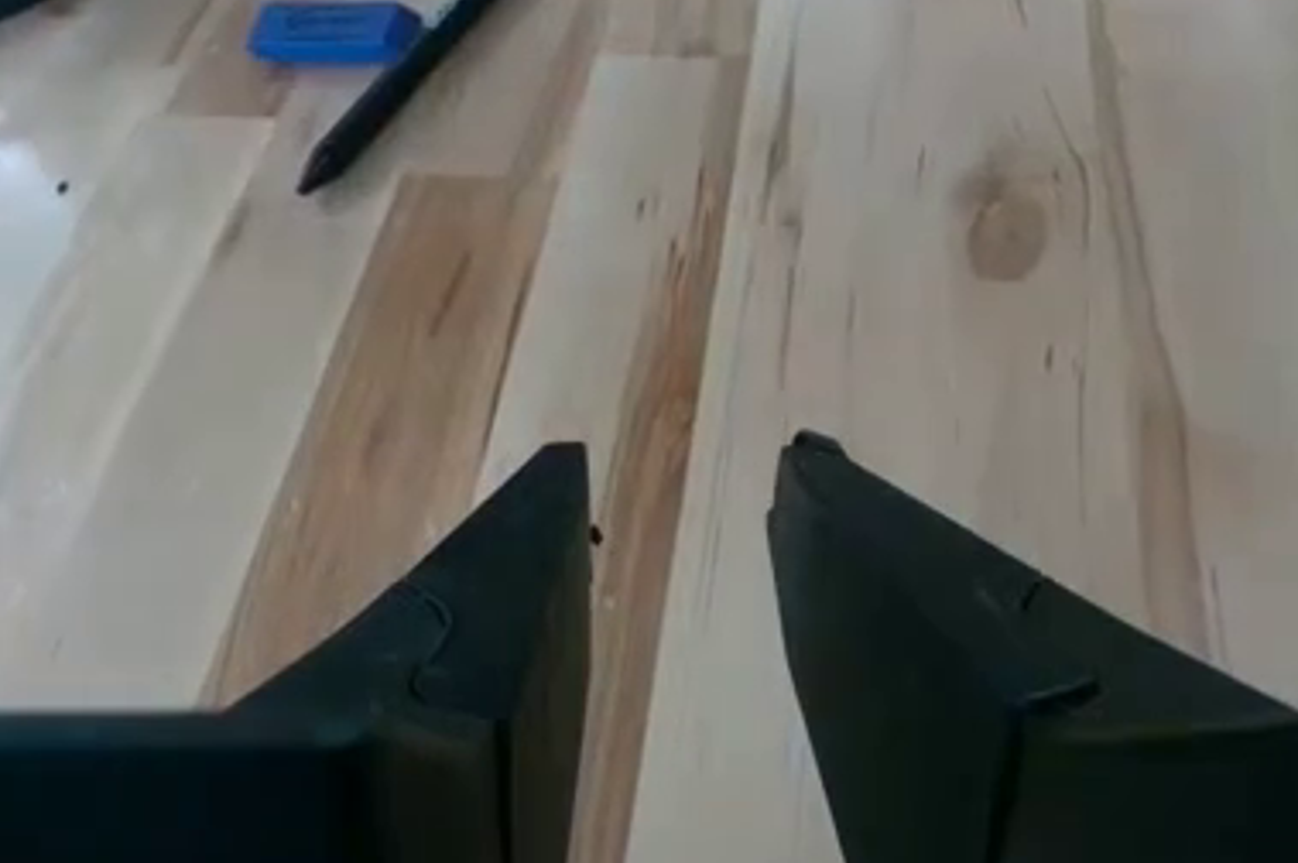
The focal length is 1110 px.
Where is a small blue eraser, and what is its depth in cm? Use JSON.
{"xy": [320, 35], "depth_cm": 32.1}
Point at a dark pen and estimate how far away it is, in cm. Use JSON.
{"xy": [357, 128], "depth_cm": 29.7}
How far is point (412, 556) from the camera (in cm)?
22.4
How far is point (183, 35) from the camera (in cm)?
34.1
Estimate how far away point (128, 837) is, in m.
0.036
